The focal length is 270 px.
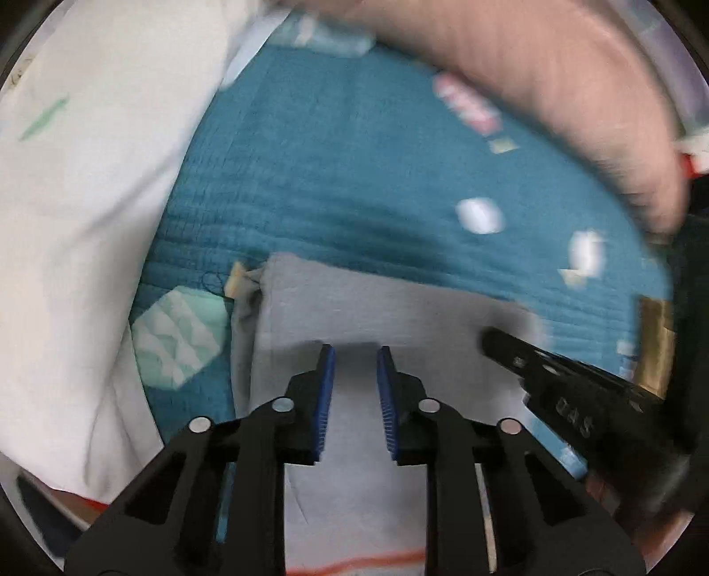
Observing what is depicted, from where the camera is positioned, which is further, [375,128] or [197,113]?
[375,128]

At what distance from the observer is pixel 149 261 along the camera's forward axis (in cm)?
19.1

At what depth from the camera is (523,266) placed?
0.938 ft

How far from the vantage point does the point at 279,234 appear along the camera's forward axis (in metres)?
0.231

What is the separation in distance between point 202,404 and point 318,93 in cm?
33.8

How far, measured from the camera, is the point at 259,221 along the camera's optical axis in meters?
0.228

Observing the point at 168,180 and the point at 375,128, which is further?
the point at 375,128

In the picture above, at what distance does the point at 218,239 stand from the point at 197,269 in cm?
3.2

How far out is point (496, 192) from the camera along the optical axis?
294mm

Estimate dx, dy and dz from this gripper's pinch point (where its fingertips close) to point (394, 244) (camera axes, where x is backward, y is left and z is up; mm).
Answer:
(-121, -36, 75)

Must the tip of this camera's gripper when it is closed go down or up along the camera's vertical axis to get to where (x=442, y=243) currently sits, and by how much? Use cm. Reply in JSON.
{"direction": "up", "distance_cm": 7.9}

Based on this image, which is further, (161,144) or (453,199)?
(453,199)

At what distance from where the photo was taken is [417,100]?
0.953ft

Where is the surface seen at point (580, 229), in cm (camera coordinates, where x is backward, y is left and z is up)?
(-32.8, -37.0, 9.6)

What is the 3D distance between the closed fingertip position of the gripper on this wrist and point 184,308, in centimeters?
14.5

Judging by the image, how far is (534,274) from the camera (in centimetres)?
28.8

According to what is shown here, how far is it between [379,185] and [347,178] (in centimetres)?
3.3

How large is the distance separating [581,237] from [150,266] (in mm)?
568

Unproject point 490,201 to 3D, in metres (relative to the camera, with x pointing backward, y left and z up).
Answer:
(-0.288, -0.162, 0.104)

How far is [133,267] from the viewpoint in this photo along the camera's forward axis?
167 millimetres

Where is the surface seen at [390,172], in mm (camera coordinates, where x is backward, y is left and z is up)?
(-264, -37, 120)

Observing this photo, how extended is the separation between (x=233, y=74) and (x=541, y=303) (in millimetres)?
467

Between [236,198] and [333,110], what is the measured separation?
0.494 ft

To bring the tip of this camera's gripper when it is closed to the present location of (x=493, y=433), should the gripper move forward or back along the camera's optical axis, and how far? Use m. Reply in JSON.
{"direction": "back", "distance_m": 0.052}

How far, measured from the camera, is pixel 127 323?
0.168m
